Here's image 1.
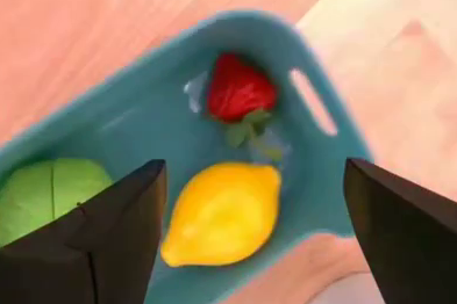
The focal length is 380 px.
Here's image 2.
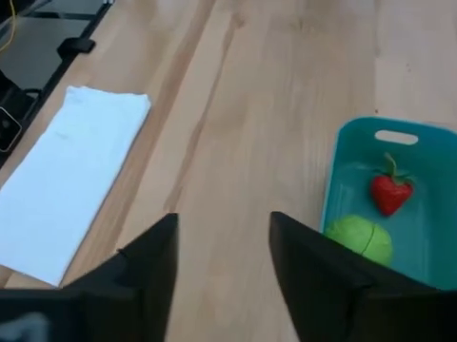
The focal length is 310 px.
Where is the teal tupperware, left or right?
right
